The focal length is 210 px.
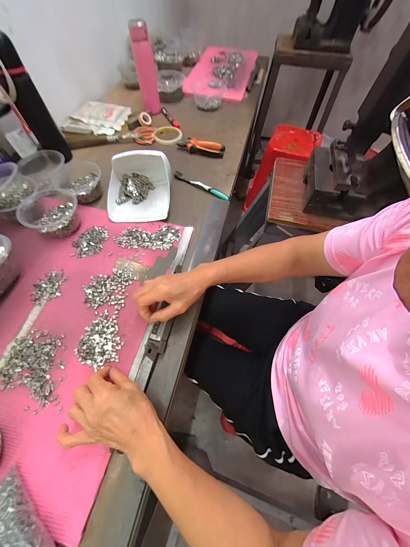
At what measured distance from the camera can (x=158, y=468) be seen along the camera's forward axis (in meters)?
0.242

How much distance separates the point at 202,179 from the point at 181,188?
0.223 feet

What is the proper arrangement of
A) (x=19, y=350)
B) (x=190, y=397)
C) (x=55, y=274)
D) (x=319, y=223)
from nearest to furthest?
(x=19, y=350) < (x=55, y=274) < (x=319, y=223) < (x=190, y=397)

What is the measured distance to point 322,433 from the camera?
0.808 feet

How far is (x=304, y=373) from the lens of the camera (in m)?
0.314

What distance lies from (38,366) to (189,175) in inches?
21.75

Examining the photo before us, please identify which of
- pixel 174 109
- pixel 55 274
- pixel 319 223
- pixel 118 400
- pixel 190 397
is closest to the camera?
pixel 118 400

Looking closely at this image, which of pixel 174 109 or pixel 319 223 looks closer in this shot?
pixel 319 223

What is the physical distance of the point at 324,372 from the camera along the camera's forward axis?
0.901ft

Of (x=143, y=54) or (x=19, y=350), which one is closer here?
(x=19, y=350)

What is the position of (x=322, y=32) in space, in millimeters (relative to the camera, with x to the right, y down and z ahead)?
(595, -1213, 1043)

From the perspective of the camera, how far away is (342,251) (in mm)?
318

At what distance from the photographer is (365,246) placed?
285mm

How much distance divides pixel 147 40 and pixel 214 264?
0.754 metres

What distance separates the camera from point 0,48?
0.431m

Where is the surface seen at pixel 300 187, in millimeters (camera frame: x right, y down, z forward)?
(298, -269, 646)

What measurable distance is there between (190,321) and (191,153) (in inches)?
20.84

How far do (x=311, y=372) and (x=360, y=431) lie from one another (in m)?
0.102

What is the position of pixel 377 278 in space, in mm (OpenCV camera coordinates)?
(207, 6, 248)

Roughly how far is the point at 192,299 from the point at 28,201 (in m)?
0.425

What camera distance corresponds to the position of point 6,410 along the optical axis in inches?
12.38

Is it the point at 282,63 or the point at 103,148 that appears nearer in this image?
the point at 103,148

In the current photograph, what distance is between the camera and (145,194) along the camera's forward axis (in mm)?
546
